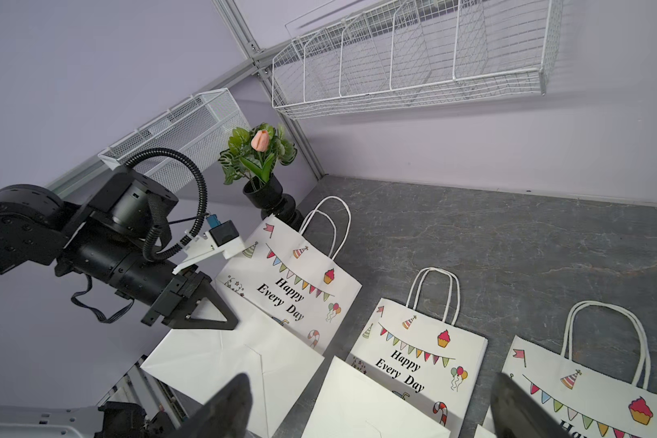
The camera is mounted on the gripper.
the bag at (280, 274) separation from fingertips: 354 mm
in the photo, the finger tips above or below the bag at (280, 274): below
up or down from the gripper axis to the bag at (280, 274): down
